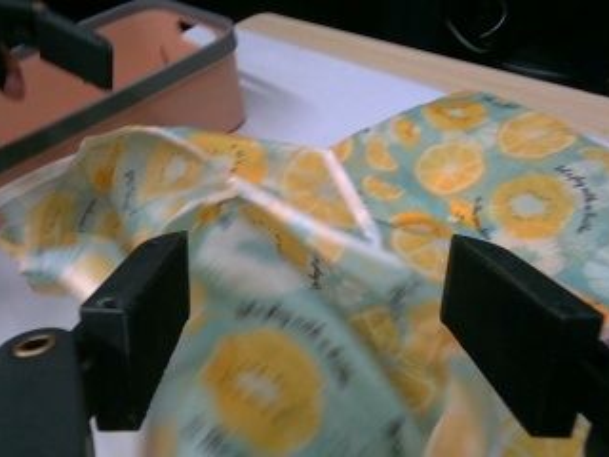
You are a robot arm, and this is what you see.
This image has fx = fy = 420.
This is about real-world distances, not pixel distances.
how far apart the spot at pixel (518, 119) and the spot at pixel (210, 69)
9.9 in

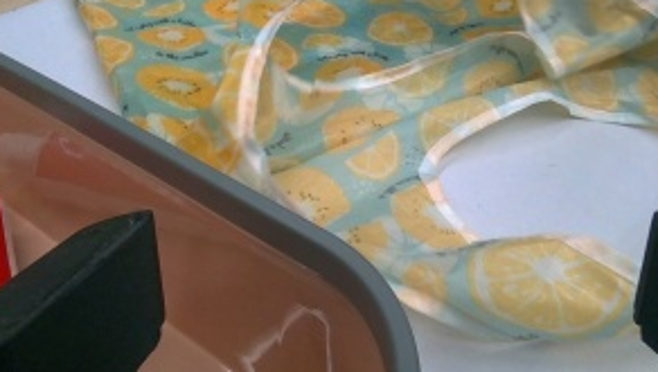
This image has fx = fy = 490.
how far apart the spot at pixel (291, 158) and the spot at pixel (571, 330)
6.1 in

